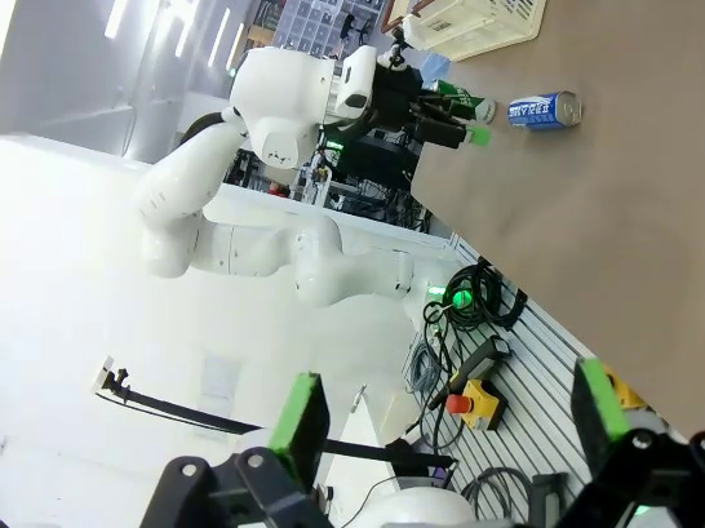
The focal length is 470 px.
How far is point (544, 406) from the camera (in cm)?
72.9
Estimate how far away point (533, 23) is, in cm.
82.9
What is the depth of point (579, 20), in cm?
71.6
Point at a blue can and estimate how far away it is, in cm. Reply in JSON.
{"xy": [545, 110], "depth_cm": 67.9}
